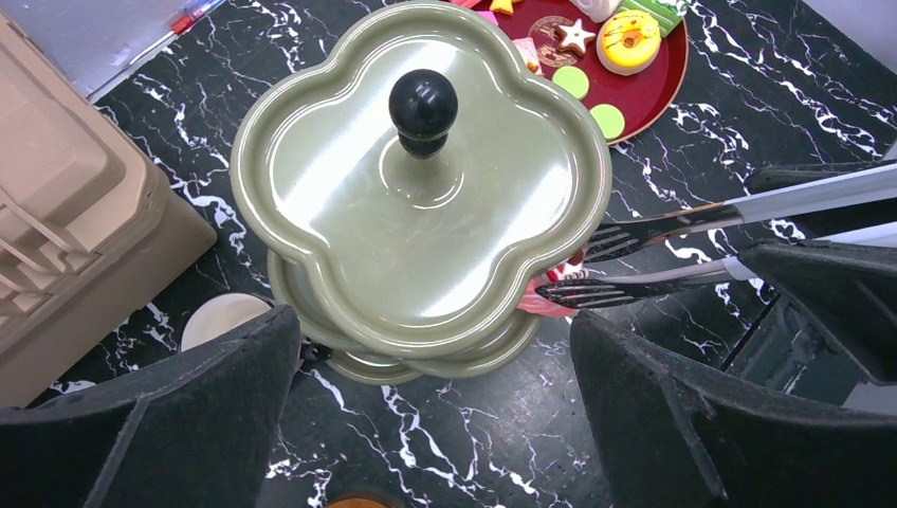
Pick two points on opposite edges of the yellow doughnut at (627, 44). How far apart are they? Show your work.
Physical span ≈ 6.7 cm
Opposite edges: (599, 42), (660, 42)
Span in pixels = 660 − 599 = 61 px
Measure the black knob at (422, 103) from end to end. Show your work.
Physical span ≈ 3.4 cm
Opposite edges: (410, 71), (440, 148)
Span in pixels = √((440 − 410)² + (148 − 71)²) = 83 px
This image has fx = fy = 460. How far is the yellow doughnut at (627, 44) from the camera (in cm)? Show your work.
Distance = focal length × physical span ÷ span in pixels = 460 × 6.7 ÷ 61 = 50.5 cm
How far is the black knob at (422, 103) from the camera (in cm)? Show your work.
Distance = focal length × physical span ÷ span in pixels = 460 × 3.4 ÷ 83 = 18.8 cm
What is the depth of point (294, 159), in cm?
25.0
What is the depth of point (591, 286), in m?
0.260
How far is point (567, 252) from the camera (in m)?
0.240
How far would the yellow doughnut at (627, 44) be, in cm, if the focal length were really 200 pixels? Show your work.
Distance = focal length × physical span ÷ span in pixels = 200 × 6.7 ÷ 61 = 22.0 cm
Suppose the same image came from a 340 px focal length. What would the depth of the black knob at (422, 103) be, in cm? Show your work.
Distance = focal length × physical span ÷ span in pixels = 340 × 3.4 ÷ 83 = 13.9 cm
